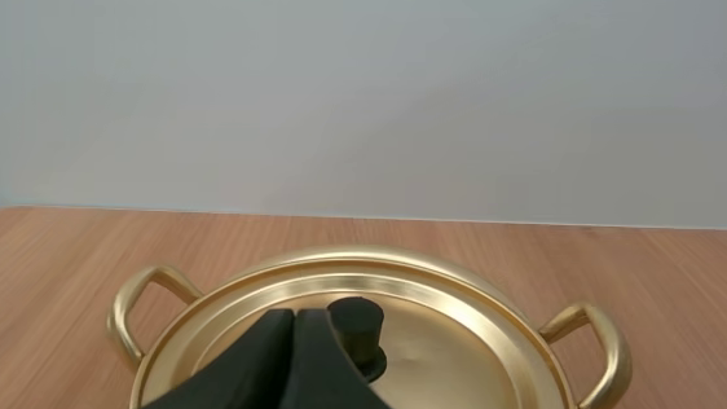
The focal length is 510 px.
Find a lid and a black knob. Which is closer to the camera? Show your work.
Lid: at (446, 364), depth ~ 21.7 cm
Black knob: at (361, 330), depth ~ 19.6 cm
Depths: 19.6 < 21.7
Answer: black knob
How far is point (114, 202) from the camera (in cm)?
44.6
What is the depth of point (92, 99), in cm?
39.6
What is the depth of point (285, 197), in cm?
43.5
